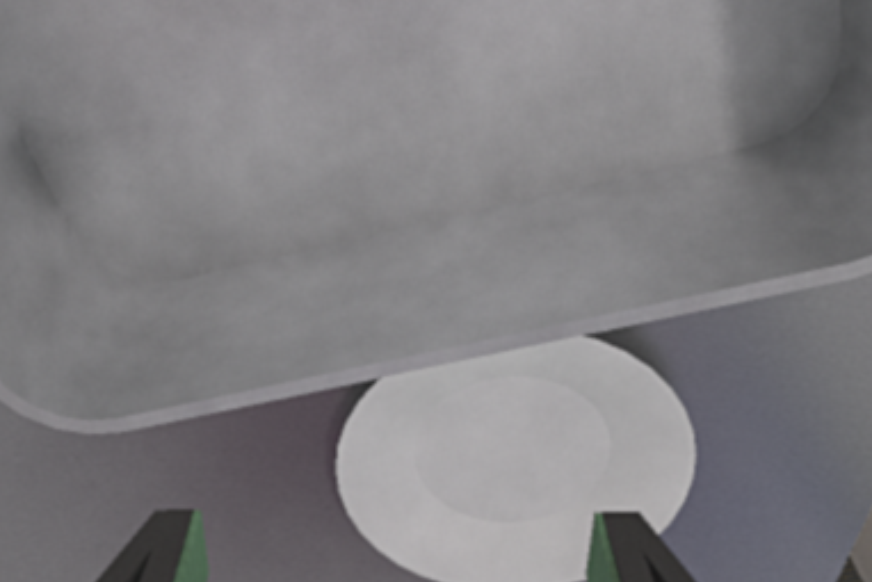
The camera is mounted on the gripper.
> If we only count the gripper's forward direction, how far is the plate at pixel x=512, y=462 from the fingertips, in cm? Roughly is fine. Leave out the unit.
25
> Is the arm lined up on the bin at pixel x=386, y=74, give or take 0.9 centimetres?
no
> Before approaching the point at x=836, y=21, how far must I move horizontally and vertically to be lined up, in cm? Roughly is fine. Leave out the unit. Count left and up as positive.
-16, 0
> Is the fingertip distance to the point at x=601, y=480 shorter than 20 centimetres?
no
